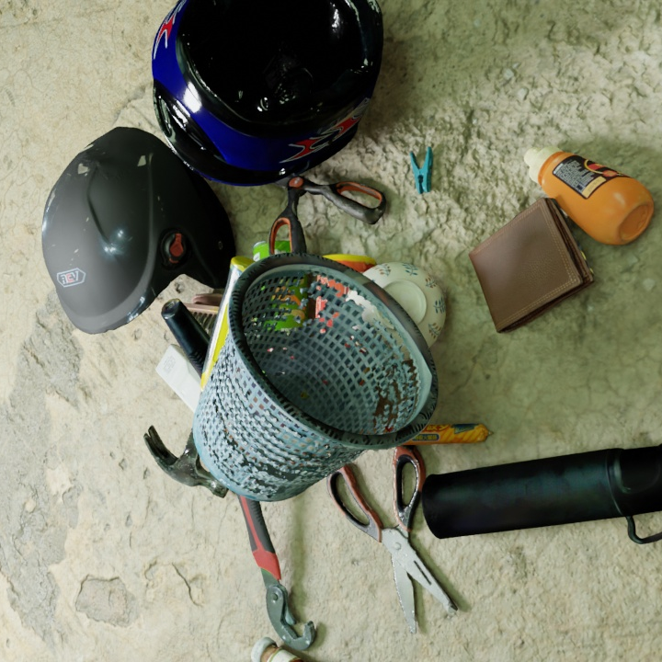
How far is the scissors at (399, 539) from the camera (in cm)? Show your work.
Edges: (332, 473), (418, 629)
Real size parallel to the image plane ≈ 20.1 cm
Size in the image = √((418 - 332)² + (629 - 473)²) = 178 px
Focal length ≈ 840 px
Depth = focal length × real size / size in the image = 840 × 20.1 / 178 = 94.9 cm
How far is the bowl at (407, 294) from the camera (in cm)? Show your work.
Edges: (368, 269), (435, 342)
Real size parallel to the image plane ≈ 10.9 cm
Size in the image = √((435 - 368)² + (342 - 269)²) = 99 px
Depth = focal length × real size / size in the image = 840 × 10.9 / 99 = 92.5 cm
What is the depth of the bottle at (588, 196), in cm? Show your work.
Edges: (523, 159), (651, 218)
Real size parallel to the image plane ≈ 14.2 cm
Size in the image = √((651 - 523)² + (218 - 159)²) = 141 px
Depth = focal length × real size / size in the image = 840 × 14.2 / 141 = 84.6 cm
